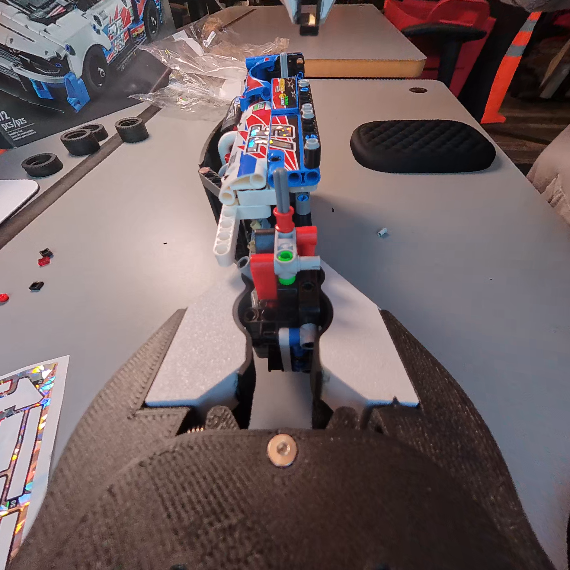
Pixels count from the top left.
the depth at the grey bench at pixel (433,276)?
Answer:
Maybe 22 cm.
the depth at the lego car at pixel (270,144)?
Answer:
Maybe 12 cm.
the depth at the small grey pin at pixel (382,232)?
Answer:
Maybe 25 cm.
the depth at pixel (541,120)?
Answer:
Maybe 212 cm.
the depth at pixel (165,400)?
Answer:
Maybe 6 cm.
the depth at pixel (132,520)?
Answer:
Maybe 4 cm.
